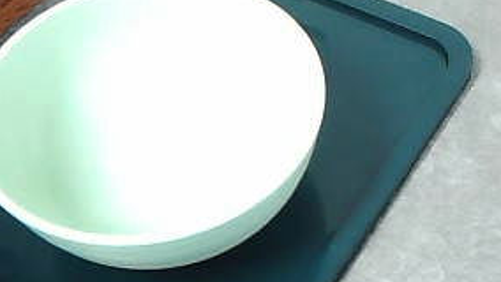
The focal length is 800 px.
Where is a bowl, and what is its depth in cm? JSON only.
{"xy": [145, 118], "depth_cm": 35.0}
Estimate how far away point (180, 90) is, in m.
0.351
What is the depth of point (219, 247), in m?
0.289
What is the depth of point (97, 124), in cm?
34.4
